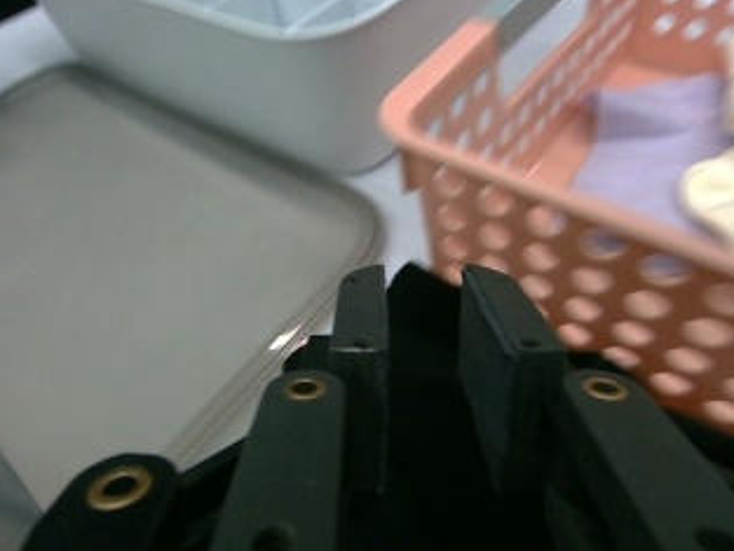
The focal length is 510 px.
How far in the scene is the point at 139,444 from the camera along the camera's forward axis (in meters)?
0.184

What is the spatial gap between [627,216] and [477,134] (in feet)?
0.272

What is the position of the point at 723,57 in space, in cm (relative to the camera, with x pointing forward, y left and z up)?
(24.8, -17.8, 10.9)

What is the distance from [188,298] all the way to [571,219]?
16.3 centimetres

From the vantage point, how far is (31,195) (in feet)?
0.938

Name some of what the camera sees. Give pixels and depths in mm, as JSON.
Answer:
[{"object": "pink basket", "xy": [636, 284], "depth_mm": 124}]

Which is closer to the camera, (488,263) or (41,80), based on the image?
(488,263)

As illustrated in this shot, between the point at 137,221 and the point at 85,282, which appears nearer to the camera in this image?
the point at 85,282

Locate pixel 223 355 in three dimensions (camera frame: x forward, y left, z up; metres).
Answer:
(0.202, 0.056, -0.032)

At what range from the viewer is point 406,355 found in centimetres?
18.0

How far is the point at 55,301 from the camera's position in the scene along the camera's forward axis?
23.4 centimetres

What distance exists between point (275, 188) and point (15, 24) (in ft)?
1.160

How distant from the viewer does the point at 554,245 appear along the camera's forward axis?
13.4 cm

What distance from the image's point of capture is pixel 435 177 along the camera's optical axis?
0.147 metres

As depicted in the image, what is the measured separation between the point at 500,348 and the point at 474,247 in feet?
0.275

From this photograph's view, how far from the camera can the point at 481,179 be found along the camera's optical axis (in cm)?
13.2

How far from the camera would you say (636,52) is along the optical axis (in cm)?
27.2

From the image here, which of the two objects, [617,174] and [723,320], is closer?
[723,320]
